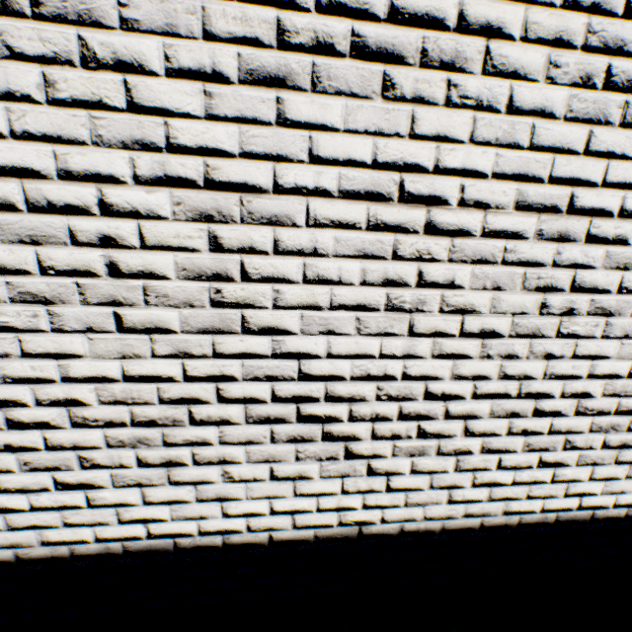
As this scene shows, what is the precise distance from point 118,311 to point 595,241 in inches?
83.9

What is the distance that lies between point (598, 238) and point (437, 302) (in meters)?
0.79

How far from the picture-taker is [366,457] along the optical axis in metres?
1.68

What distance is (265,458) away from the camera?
1605 millimetres

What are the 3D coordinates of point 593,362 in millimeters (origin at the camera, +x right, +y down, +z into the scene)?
(1463, 247, 1663)

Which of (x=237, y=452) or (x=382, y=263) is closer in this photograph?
(x=382, y=263)

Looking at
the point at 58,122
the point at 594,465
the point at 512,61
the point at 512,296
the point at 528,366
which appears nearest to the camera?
the point at 58,122

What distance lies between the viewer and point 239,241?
4.17 feet

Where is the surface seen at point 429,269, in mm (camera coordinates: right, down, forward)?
(501, -208, 1399)

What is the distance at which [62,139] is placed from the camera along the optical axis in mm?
1100

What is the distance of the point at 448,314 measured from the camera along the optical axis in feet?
4.85

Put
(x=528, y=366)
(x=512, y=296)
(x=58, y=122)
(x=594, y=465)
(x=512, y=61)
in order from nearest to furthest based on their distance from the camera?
(x=58, y=122), (x=512, y=61), (x=512, y=296), (x=528, y=366), (x=594, y=465)

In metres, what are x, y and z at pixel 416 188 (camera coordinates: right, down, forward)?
(0.41, -0.52, 1.29)

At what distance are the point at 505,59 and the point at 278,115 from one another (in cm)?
87

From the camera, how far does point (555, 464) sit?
186 centimetres

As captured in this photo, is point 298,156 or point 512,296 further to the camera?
point 512,296

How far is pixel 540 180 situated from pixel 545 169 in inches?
1.7

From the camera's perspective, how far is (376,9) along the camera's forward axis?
3.58 feet

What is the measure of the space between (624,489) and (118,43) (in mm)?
3405

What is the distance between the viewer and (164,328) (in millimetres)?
1343

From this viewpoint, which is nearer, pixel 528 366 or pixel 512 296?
pixel 512 296

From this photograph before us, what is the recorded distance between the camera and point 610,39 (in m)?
1.20

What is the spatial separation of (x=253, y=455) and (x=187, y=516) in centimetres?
51
